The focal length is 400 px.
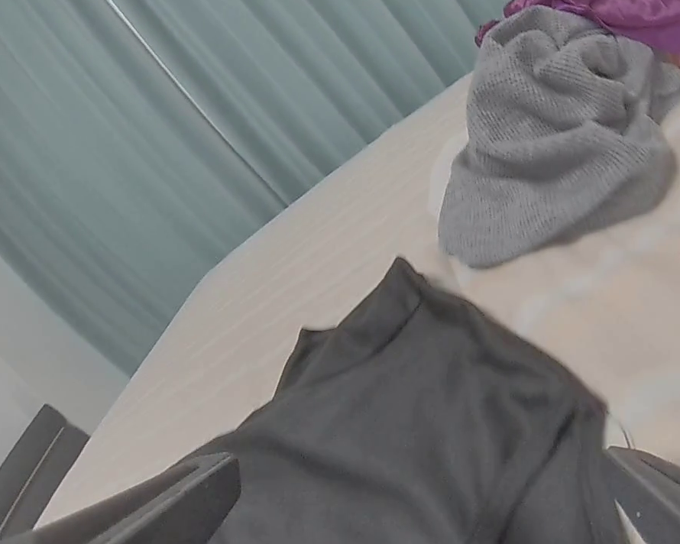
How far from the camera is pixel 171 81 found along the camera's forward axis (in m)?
1.441

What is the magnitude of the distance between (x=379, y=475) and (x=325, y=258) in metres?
0.383

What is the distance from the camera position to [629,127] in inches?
7.55

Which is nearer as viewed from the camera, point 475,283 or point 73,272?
point 475,283

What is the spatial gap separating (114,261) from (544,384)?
2212 millimetres

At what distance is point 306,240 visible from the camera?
714mm

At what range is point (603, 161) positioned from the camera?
0.599 ft

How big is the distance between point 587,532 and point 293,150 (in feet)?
5.055

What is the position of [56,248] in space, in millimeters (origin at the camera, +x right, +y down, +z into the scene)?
(-1562, -117, 1983)

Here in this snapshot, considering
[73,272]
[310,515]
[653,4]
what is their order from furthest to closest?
[73,272], [653,4], [310,515]

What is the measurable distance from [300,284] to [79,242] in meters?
1.941

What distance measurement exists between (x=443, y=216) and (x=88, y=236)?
83.71 inches

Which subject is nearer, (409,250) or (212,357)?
(409,250)

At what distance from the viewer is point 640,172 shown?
17.6cm

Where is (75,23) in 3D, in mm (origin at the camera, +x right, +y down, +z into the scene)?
(-1142, -1001, 1351)

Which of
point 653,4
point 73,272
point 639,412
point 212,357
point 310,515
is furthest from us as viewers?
point 73,272

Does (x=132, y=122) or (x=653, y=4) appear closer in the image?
(x=653, y=4)

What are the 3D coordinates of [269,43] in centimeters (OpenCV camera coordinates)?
(-27.8, -81.6, 132.2)

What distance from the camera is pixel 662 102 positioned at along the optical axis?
0.226 meters

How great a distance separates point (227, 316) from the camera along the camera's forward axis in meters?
0.704

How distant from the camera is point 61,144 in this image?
166.0cm

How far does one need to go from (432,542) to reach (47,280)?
2.637 meters

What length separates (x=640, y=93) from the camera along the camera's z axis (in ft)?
0.702
